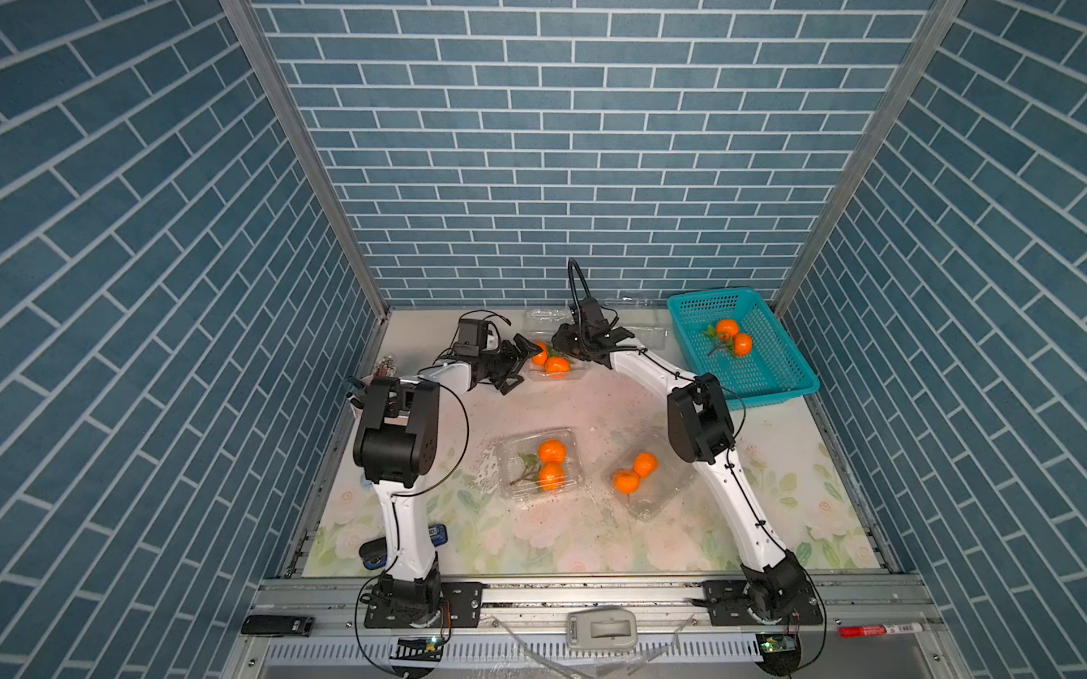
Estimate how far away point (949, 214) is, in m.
0.720
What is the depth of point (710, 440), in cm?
67.4
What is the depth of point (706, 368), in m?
1.104
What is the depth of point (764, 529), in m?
0.671
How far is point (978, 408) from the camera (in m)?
0.668
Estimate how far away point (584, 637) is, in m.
0.693
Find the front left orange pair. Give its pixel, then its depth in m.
(546, 468), 0.866 m
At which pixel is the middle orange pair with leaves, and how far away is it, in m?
(726, 329), 1.129 m
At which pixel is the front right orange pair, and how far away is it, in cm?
(627, 481), 85.6 cm
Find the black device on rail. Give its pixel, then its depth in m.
(266, 626), 0.693 m
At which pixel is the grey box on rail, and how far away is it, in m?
(595, 629), 0.707 m
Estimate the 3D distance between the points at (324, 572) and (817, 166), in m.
1.336
